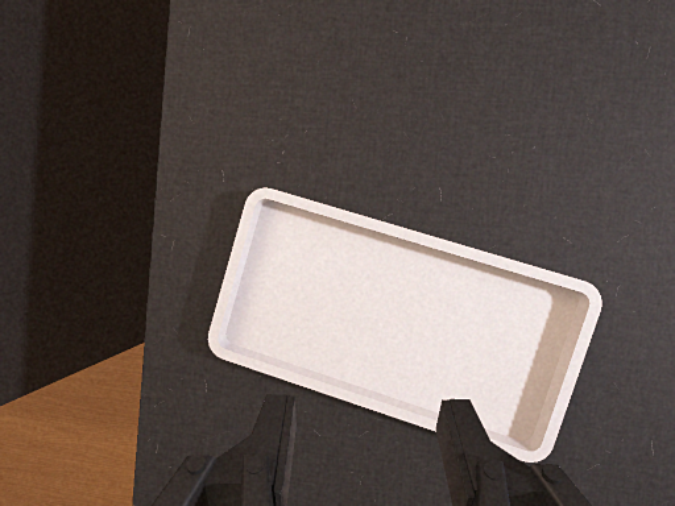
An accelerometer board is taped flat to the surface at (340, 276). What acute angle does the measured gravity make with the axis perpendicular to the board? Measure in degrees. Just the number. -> 0
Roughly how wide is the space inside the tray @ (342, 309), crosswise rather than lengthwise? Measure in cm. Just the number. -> 12.8
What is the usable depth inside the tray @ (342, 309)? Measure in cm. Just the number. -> 1.7
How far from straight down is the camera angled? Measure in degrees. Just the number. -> 6
